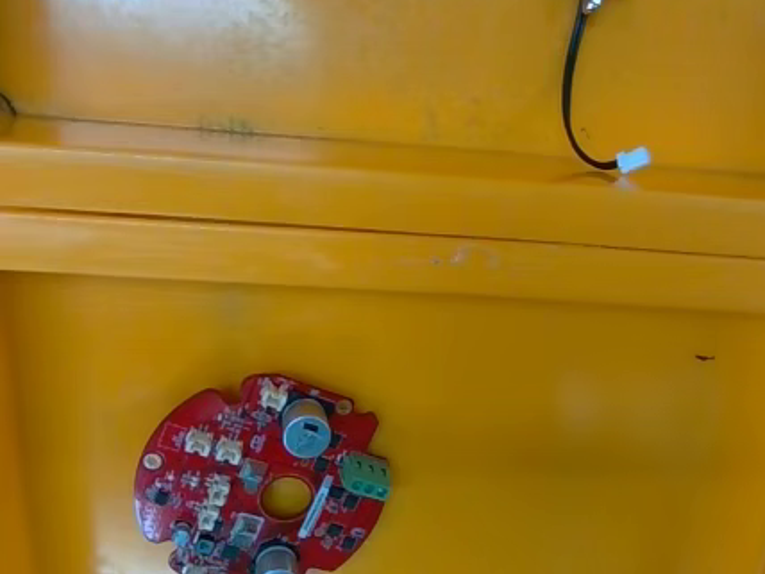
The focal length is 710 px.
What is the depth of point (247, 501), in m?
0.26
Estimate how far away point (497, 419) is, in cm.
26.8
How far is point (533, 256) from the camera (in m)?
0.18
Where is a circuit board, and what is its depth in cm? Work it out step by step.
Pixel: (206, 474)
Endpoints: (136, 515), (366, 454)
Apparent span = √((366 − 136)² + (515 − 454)²) = 238 px
Physical span ≈ 8.6 cm
Depth = focal length × physical span / apparent span = 710 × 8.6 / 238 = 25.7 cm
